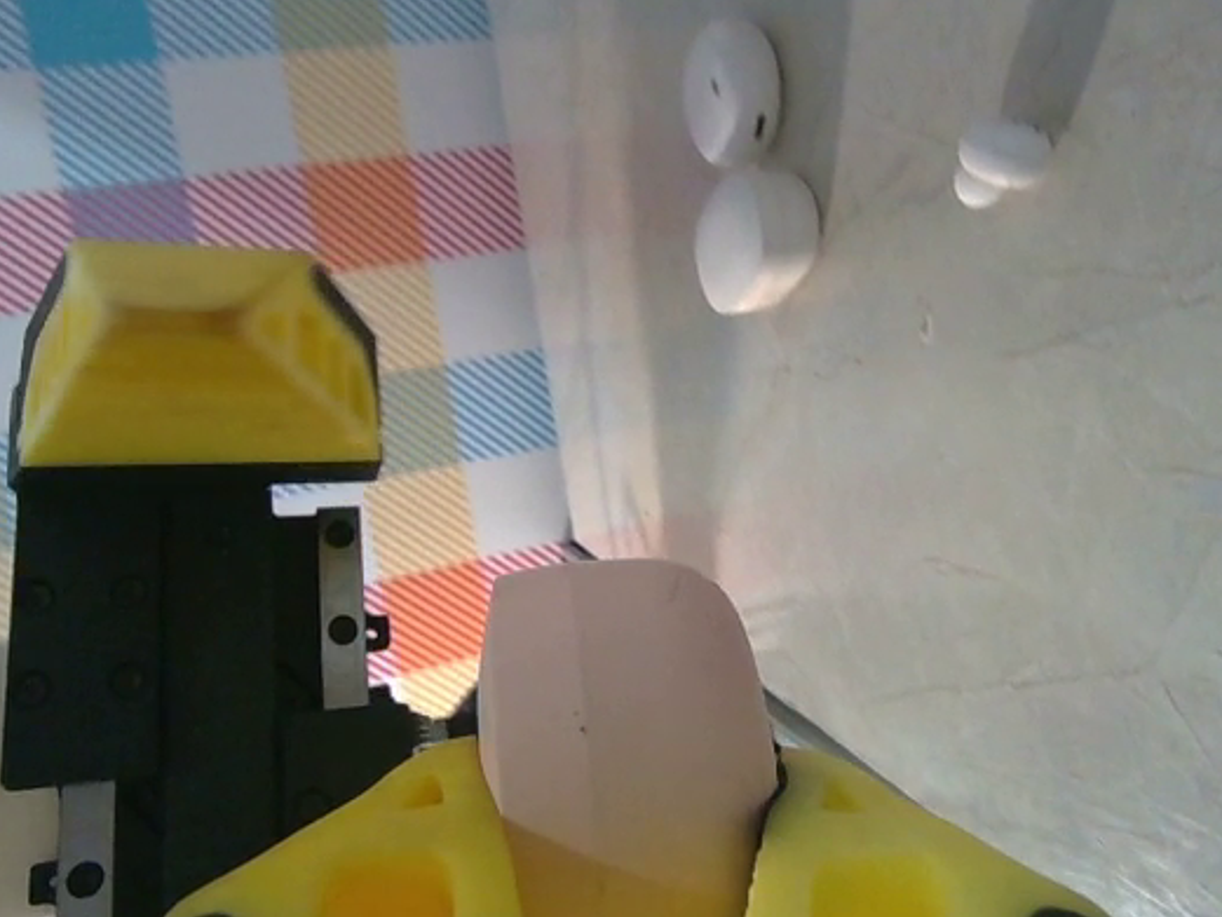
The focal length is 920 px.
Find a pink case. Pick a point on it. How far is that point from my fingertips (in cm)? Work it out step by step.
Where the fingertips would meet: at (630, 812), depth: about 9.3 cm
Pink case: at (622, 756), depth: about 8.1 cm
Ahead = object depth - fingertip depth = 8.1 - 9.3 = -1.2 cm
Right of the fingertips: about -0.1 cm
Down from the fingertips: about -1.0 cm
Straight-line distance = sqrt(ahead^2 + right^2 + down^2) = sqrt((-1.2)^2 + (-0.1)^2 + (-1.0)^2) = 1.6 cm
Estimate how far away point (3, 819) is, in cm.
16.0
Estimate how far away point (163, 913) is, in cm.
6.3
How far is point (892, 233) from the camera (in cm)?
26.9
